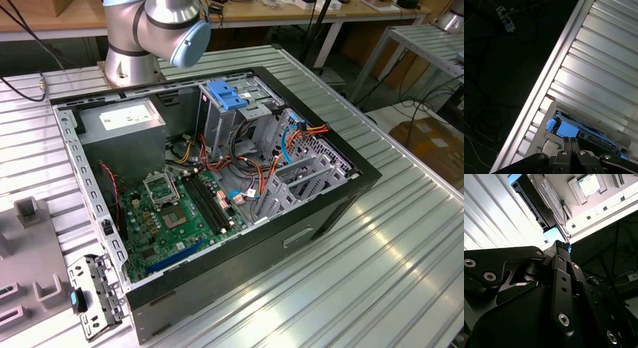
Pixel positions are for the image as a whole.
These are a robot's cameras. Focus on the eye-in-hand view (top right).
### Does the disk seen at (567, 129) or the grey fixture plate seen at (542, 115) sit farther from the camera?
the grey fixture plate

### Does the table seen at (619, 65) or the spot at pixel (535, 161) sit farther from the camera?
the table seen at (619, 65)

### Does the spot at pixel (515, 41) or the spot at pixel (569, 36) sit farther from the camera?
the spot at pixel (515, 41)

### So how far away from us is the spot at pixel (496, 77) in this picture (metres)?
about 1.225 metres

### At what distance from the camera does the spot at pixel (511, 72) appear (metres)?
about 1.218 metres

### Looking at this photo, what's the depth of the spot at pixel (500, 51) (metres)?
about 1.231 metres

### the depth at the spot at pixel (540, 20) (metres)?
about 1.226 metres

